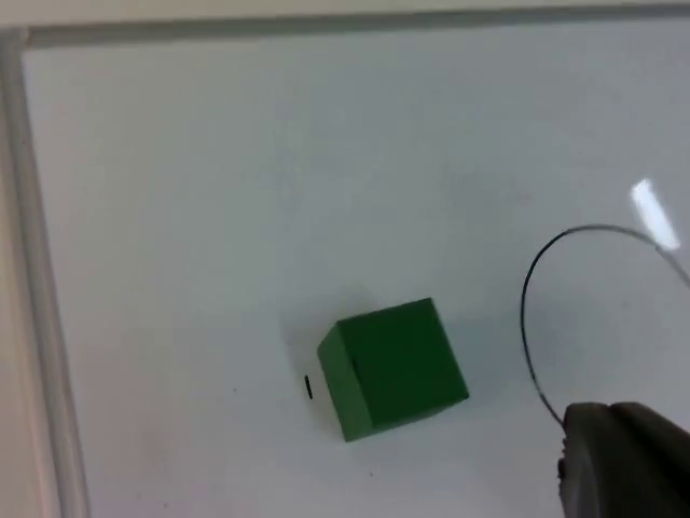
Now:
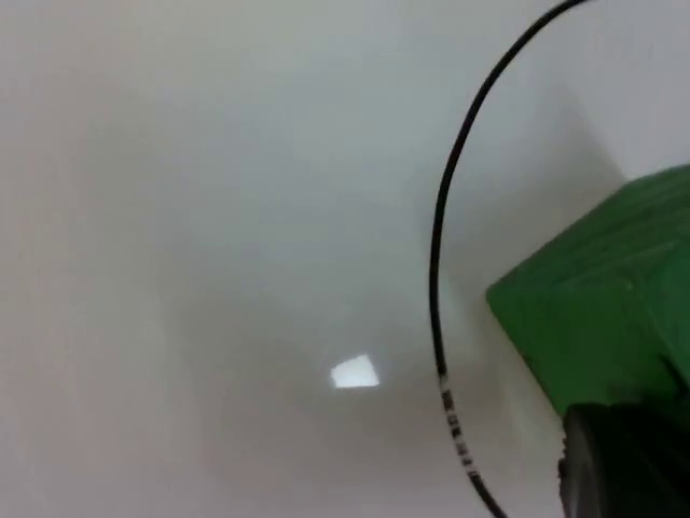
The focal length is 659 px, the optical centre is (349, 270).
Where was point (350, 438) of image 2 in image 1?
[492, 377]
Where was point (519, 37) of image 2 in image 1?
[553, 239]
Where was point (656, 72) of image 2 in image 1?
[608, 258]
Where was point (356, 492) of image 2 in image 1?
[495, 397]
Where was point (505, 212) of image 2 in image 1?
[550, 302]
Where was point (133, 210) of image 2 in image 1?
[416, 283]
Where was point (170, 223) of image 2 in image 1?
[428, 289]
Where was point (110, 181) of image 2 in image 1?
[409, 272]
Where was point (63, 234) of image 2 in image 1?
[393, 287]
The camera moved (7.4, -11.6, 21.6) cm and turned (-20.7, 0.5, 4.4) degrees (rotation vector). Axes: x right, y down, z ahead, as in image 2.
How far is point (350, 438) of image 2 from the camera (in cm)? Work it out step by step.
In image 1: (492, 377)
Lens distortion: small
Corrected for the turn = (492, 377) rotated by (20.7, -0.5, -4.4) degrees = (486, 125)
Shift in y = 125 - 438 = -313 px
Pixels from centre = 125 - 270 = -145 px
Depth = (focal length * move down - pixels from centre * move ahead) / shift = (659 * (-11.6) - (-145) * 21.6) / (-313) = (-7644.4 - (-3132)) / (-313) = -4512.4 / (-313) = 14.4 cm
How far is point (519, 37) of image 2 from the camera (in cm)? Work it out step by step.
In image 1: (553, 239)
Lens distortion: small
Corrected for the turn = (553, 239) rotated by (20.7, -0.5, -4.4) degrees = (552, -32)
Shift in y = -32 - 37 = -69 px
Pixels from centre = -32 - 270 = -302 px
Depth = (focal length * move down - pixels from centre * move ahead) / shift = (659 * (-11.6) - (-302) * 21.6) / (-69) = (-7644.4 - (-6523.2)) / (-69) = -1121.2 / (-69) = 16.2 cm
